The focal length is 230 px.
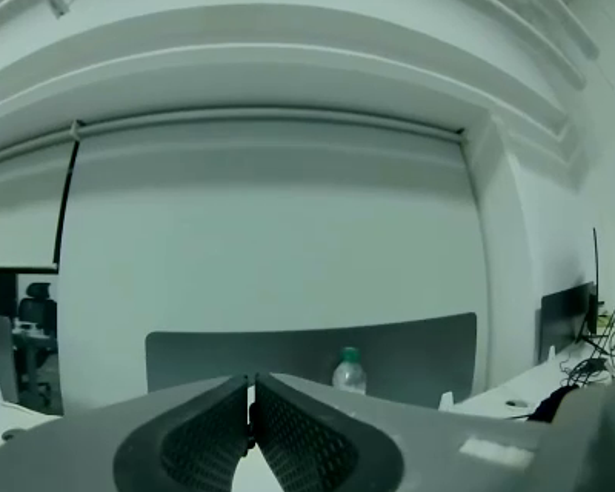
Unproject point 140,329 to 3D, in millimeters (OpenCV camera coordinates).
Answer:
(-519, 270, 589)

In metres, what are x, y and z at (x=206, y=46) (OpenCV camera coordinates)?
(-0.312, -0.711, 0.628)

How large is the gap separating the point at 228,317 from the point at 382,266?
549mm

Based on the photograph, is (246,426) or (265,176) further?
(265,176)

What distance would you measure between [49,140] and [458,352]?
1.679 metres

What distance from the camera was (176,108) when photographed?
753mm

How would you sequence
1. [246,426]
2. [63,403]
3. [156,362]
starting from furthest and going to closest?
[63,403]
[156,362]
[246,426]

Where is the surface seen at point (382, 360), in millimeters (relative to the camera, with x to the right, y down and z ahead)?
(171, 246, 483)

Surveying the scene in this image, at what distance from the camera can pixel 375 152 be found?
36.40 inches

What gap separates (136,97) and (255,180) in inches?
22.61

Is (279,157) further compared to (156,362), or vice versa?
(279,157)

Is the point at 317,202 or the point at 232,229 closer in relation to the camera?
the point at 232,229

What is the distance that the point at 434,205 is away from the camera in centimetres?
94.4

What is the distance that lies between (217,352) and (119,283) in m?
0.490

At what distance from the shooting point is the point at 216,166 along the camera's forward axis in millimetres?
757

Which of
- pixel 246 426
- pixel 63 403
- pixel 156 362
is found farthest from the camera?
pixel 63 403

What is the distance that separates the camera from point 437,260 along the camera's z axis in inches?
35.27

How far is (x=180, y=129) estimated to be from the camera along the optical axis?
2.477 feet

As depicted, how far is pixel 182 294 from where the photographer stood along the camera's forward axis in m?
0.647

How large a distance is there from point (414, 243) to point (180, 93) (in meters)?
1.033

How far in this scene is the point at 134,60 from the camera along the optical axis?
1.812 ft

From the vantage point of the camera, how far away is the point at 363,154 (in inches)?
35.73

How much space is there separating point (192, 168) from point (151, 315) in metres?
0.530
